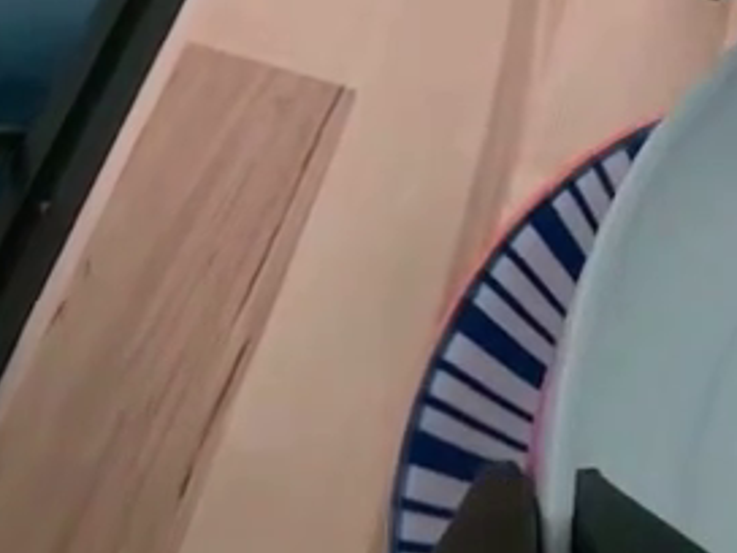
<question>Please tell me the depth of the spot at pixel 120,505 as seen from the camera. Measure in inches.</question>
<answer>Its depth is about 8 in.</answer>
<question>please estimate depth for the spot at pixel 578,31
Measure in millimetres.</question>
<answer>Depth: 239 mm.</answer>
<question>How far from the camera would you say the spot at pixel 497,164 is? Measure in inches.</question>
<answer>The spot at pixel 497,164 sits about 9 in away.</answer>
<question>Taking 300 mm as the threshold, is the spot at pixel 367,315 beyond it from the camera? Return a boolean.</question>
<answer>false</answer>
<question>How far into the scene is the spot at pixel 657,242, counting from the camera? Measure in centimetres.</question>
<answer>Approximately 13 cm.</answer>
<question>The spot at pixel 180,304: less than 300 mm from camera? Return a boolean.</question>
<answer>true</answer>
